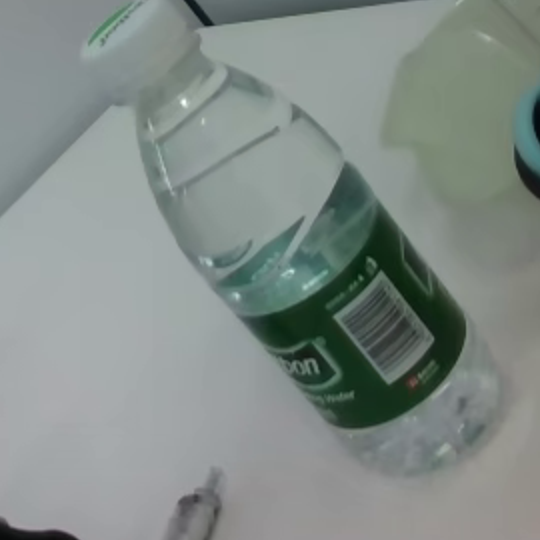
the bottle est. width: 0.057 metres.
length (the bottle): 0.180 metres.
depth to the bottle: 0.360 metres.
